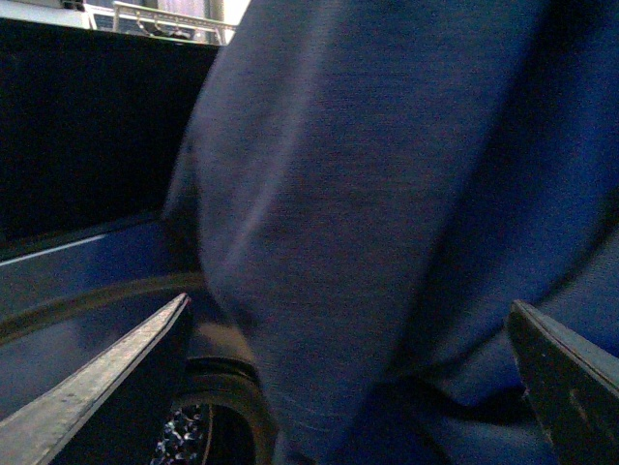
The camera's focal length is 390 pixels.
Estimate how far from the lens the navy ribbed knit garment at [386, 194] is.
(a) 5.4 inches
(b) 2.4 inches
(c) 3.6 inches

(c)

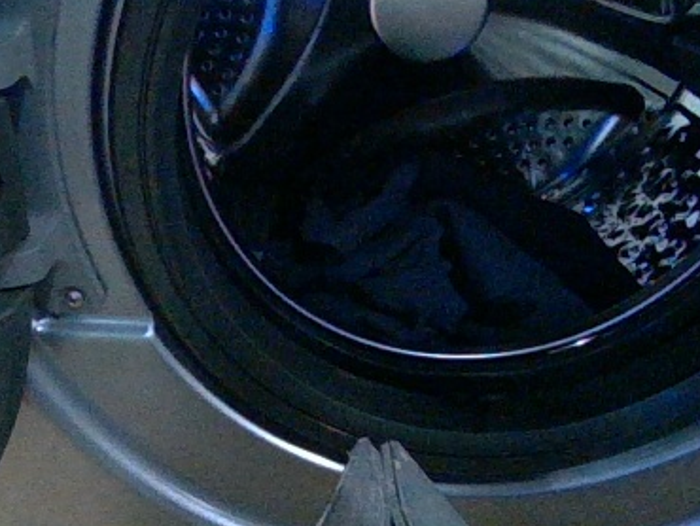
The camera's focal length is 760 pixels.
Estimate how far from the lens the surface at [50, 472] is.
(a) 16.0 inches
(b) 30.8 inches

(a)

